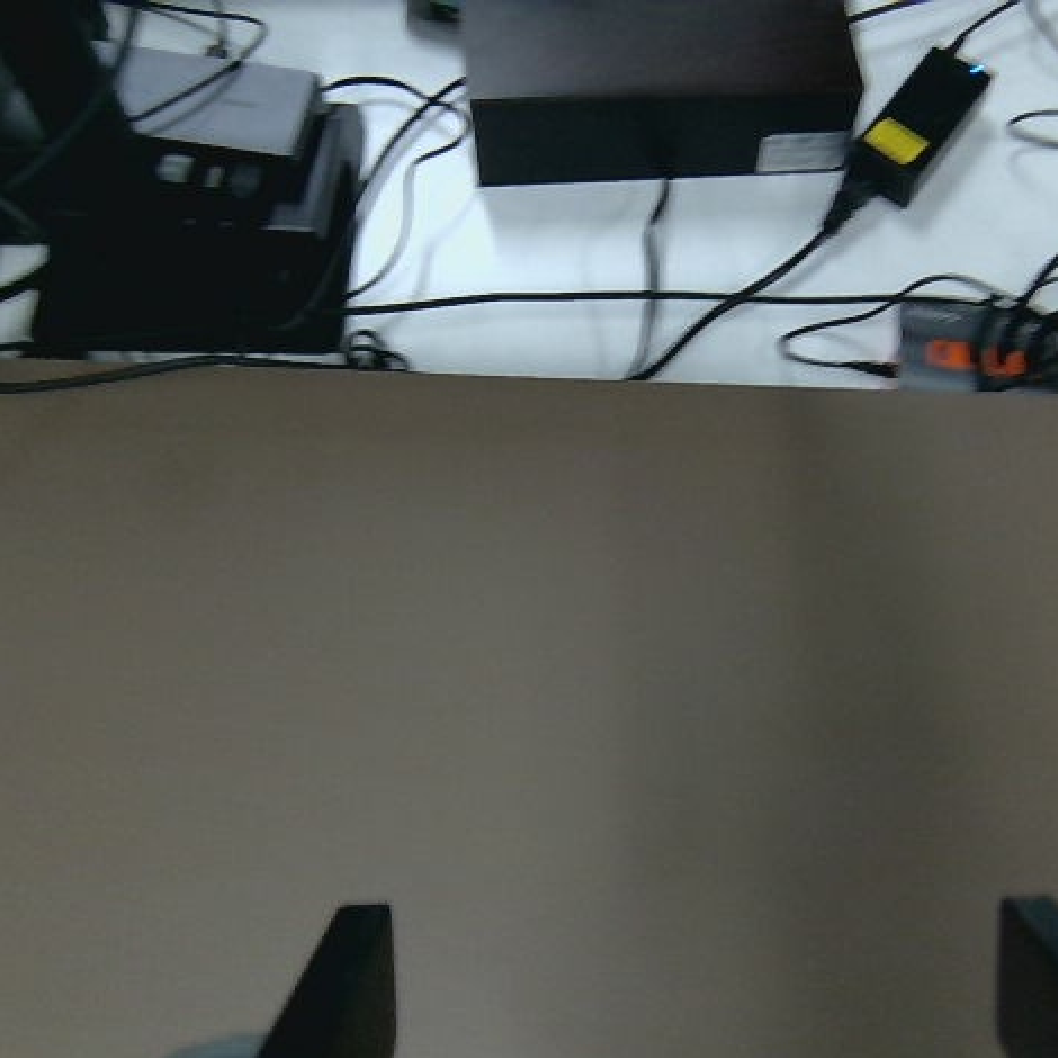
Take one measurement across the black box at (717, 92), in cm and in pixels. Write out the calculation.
Actual size ≈ 22.8 cm
Opposite edges: (471, 92), (861, 92)
Size in pixels = 861 − 471 = 390 px
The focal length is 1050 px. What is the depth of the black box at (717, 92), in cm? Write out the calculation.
Distance = focal length × actual size ÷ size in pixels = 1050 × 22.8 ÷ 390 = 61.4 cm
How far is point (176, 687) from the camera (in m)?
0.390
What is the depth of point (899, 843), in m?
0.421
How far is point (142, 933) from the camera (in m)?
0.347
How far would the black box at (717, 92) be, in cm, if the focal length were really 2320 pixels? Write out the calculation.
Distance = focal length × actual size ÷ size in pixels = 2320 × 22.8 ÷ 390 = 135.6 cm
